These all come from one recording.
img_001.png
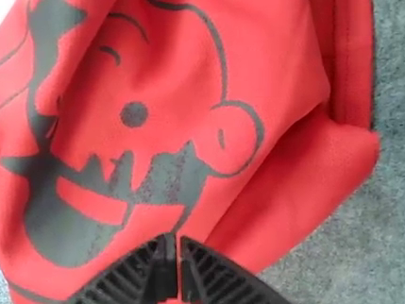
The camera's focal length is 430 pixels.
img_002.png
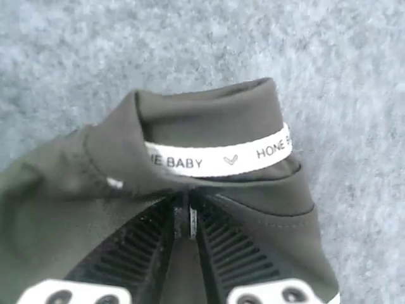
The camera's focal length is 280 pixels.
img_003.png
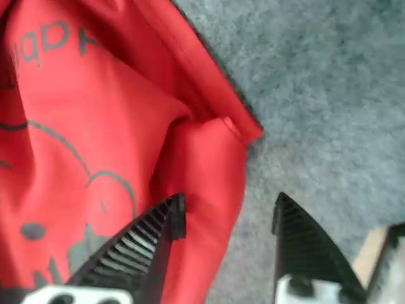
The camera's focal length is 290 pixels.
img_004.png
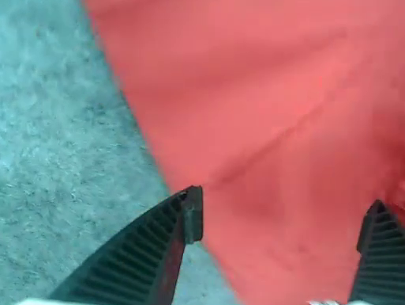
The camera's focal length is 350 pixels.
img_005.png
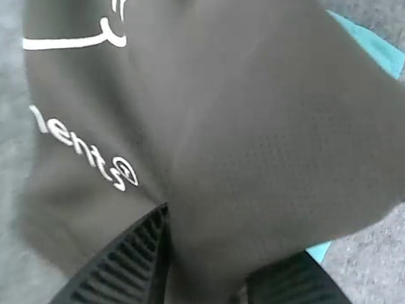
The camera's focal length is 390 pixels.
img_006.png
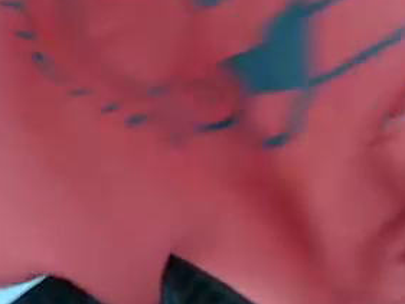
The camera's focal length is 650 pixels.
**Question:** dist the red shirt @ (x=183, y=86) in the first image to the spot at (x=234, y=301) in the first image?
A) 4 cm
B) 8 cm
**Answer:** B

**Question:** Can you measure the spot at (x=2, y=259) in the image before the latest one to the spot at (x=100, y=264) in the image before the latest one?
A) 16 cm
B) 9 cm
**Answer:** A

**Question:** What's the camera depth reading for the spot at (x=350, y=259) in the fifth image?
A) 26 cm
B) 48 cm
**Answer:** A

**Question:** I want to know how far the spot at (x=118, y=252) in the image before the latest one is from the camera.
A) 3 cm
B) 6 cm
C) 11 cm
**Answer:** C

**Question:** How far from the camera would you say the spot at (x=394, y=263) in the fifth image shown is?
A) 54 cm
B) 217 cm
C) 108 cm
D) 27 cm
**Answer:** D

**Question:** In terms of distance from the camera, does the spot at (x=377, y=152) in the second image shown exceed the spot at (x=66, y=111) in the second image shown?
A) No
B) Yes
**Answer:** B

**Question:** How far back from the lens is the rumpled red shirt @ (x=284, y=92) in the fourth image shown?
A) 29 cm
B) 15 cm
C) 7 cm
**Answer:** B

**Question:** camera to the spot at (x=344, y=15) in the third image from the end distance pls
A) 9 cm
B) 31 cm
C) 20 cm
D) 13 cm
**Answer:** D

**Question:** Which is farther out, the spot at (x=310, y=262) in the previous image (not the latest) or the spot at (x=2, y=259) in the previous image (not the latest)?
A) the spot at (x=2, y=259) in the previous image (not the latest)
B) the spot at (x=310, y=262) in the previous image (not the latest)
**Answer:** A

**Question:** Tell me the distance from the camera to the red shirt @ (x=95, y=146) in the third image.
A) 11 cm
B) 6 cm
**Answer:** A

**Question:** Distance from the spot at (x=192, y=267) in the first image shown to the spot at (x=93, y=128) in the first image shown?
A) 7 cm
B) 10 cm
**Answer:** A

